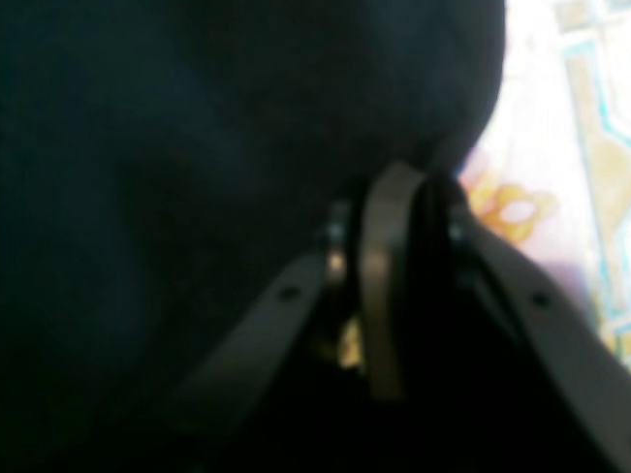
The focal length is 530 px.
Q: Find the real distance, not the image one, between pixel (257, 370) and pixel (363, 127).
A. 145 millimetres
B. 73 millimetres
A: B
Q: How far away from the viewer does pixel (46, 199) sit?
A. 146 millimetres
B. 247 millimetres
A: A
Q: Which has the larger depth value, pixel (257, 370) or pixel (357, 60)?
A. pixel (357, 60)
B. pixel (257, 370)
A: A
